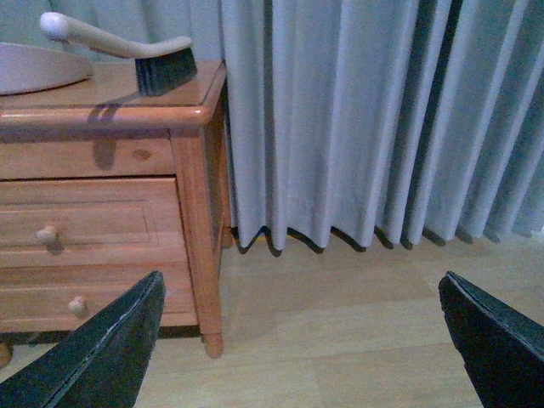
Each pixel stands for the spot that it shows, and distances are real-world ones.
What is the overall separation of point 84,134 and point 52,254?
20.3 cm

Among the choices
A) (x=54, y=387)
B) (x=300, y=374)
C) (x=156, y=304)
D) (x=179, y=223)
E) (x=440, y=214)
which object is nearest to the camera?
(x=54, y=387)

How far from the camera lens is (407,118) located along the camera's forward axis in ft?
2.508

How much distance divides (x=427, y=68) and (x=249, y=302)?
2.139ft

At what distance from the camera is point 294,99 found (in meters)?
0.755

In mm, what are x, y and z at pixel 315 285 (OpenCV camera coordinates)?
(113, 199, 872)

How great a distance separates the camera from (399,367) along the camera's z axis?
669mm

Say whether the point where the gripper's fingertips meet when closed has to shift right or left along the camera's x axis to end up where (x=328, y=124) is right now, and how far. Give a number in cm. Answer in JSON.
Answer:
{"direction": "right", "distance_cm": 12.2}

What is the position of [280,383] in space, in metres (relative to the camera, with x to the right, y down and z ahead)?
(0.015, 0.335, 0.641)

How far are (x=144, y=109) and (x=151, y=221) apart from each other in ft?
0.538

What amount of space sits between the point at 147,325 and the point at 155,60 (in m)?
0.464

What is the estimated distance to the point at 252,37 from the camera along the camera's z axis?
2.271 ft

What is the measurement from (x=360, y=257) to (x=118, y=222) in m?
0.687

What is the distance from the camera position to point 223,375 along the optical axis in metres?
0.656

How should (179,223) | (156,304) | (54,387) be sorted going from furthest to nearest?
1. (179,223)
2. (156,304)
3. (54,387)

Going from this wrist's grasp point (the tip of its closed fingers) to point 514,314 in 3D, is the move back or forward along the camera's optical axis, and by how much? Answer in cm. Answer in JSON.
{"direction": "back", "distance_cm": 2.2}

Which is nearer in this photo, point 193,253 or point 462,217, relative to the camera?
point 193,253

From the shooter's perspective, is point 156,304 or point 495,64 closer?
point 156,304

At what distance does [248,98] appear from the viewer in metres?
0.744

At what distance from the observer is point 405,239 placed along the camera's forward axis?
3.305 ft

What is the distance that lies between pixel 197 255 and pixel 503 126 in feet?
2.514

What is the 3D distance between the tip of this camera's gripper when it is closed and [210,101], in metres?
0.388

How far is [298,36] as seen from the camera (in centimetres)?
69.1

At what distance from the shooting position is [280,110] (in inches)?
28.84

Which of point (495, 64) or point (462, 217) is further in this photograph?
point (462, 217)

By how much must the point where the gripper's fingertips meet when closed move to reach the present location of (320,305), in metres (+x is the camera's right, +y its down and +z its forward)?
(0.109, 0.212, 0.712)

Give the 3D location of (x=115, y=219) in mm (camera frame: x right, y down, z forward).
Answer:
(-219, 16, 471)
